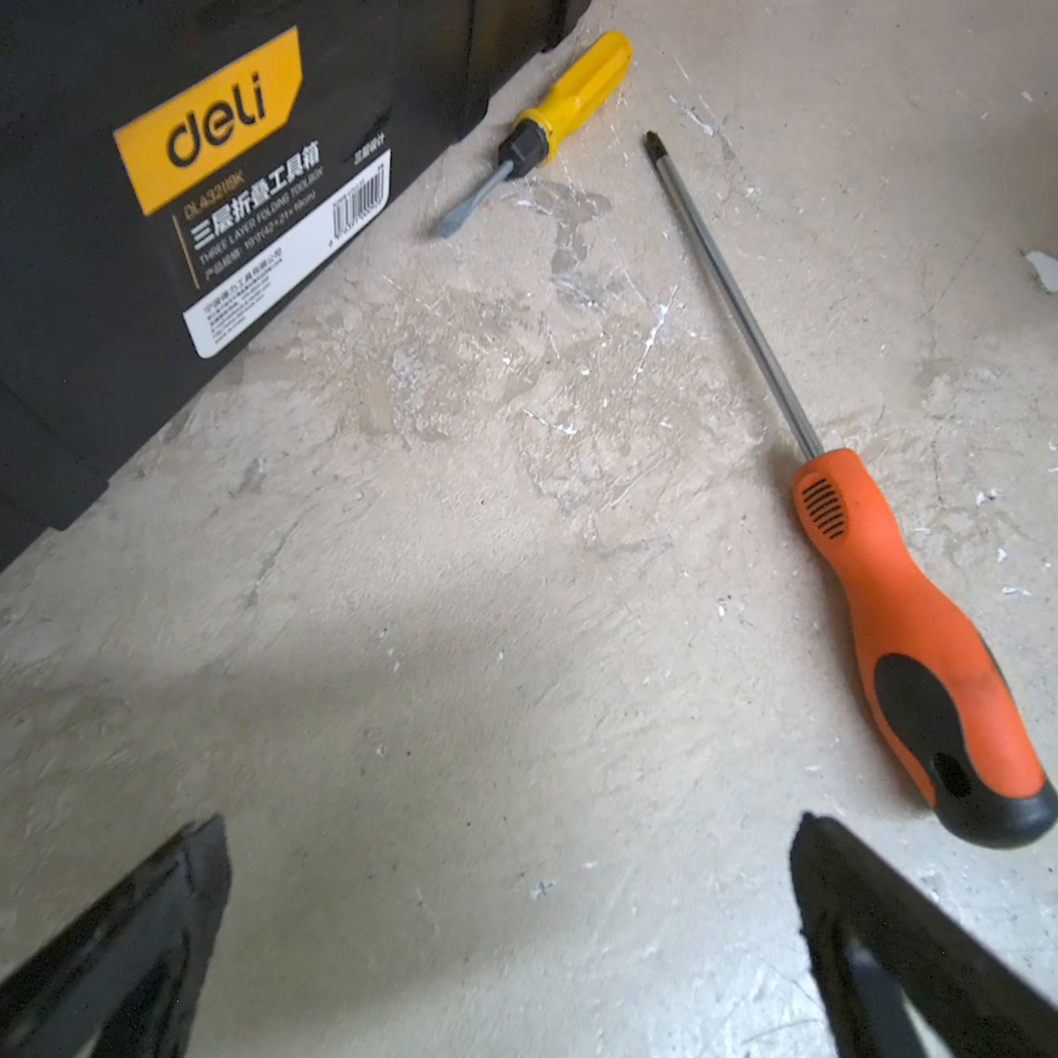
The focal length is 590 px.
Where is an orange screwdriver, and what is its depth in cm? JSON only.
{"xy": [904, 623], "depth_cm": 16.7}
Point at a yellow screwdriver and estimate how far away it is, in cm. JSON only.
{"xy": [569, 88], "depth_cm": 23.0}
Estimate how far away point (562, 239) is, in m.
0.23
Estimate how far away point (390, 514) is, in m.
0.18
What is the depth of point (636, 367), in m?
0.21
